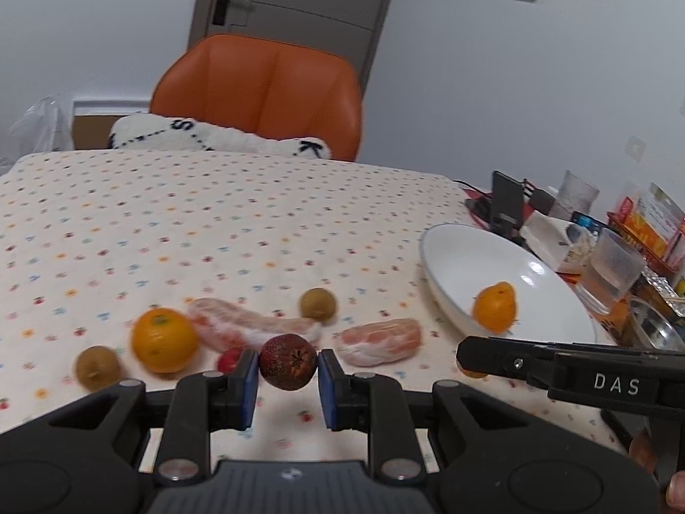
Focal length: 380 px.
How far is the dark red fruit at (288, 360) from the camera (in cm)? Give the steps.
Real size: about 2.3 cm
Edge pixels: (288, 334), (288, 390)
Size in pixels = 390 - 334 = 56 px
Depth = focal length * real size / size in pixels = 380 * 2.3 / 56 = 15.6 cm
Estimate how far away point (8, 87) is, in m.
1.18
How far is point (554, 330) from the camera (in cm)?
31.6
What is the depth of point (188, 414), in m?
0.08
